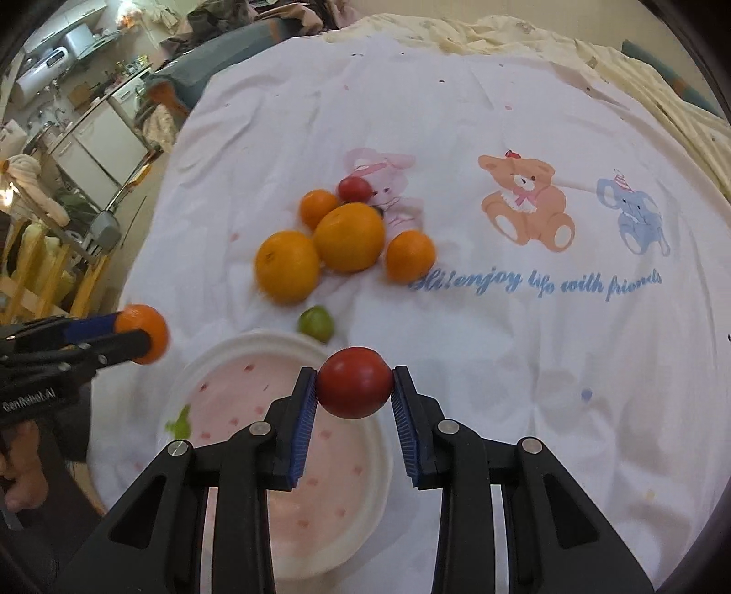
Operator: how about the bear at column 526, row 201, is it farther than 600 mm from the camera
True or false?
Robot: False
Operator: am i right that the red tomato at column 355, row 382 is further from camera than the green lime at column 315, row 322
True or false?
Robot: False
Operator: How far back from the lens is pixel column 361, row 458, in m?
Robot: 0.176 m
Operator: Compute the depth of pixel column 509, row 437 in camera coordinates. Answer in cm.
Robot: 16.3 cm
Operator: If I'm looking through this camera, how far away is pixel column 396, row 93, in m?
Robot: 0.361 m
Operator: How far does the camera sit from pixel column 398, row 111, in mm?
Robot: 341 mm
